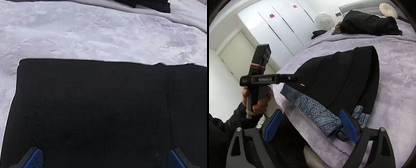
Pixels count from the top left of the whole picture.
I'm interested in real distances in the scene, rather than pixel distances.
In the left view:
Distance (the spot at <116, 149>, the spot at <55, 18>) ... 328 millimeters
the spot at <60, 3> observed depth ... 400 millimeters
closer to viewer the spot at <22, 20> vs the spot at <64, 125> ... the spot at <64, 125>
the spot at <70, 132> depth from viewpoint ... 136 millimeters
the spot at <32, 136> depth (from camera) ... 128 millimeters
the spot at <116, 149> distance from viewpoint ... 135 millimeters
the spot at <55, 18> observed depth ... 346 millimeters
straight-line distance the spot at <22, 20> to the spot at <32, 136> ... 314 millimeters
